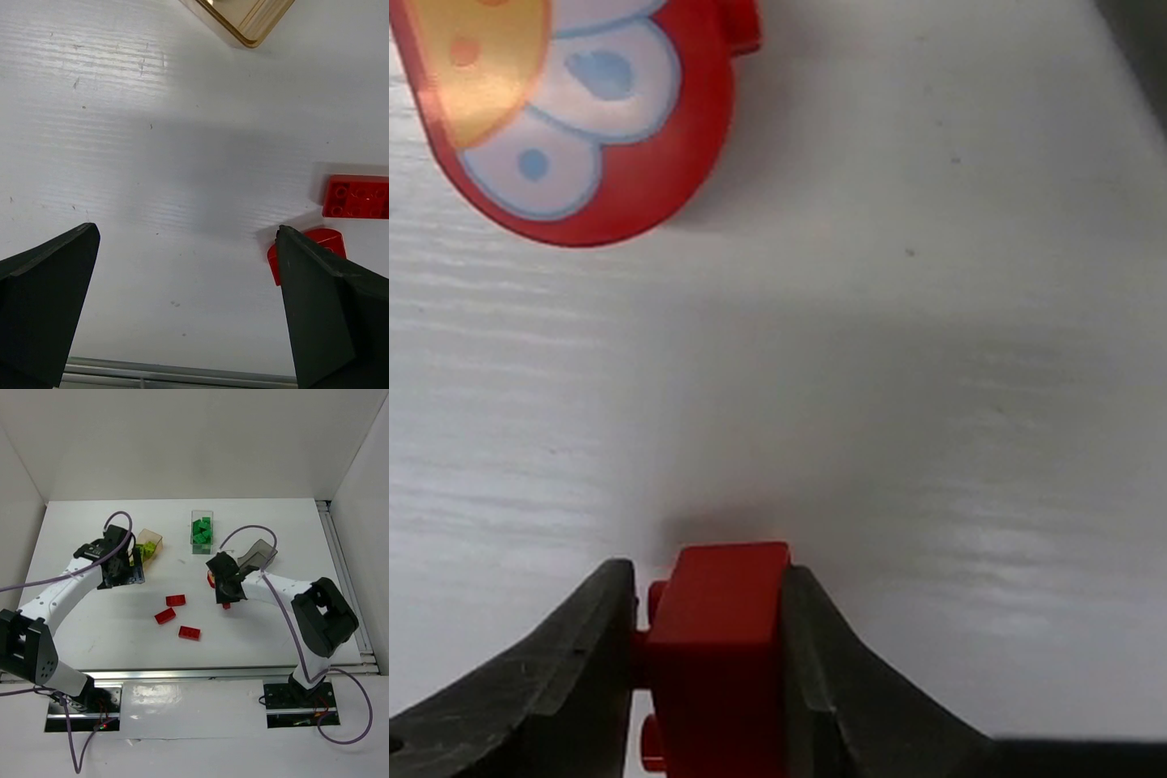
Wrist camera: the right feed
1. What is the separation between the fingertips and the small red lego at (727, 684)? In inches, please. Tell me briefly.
The small red lego at (727, 684) is located 1.0 inches from the end effector's fingertips.
